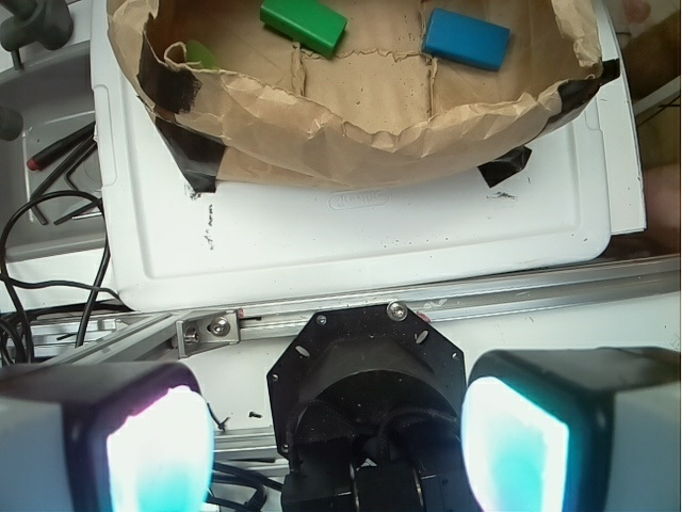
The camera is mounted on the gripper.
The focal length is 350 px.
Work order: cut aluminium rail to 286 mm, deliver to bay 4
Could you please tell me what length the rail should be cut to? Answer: 286 mm
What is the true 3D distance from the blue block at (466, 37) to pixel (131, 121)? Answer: approx. 11.2 in
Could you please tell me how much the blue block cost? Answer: I'm sorry, but the photo can't show what the blue block cost.
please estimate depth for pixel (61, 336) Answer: approx. 11.3 in
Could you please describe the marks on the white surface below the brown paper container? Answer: Small dark smudges and specks
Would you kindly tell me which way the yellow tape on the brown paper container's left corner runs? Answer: The tape there is black, not yellow.
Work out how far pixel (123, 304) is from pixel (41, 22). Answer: approx. 10.4 in
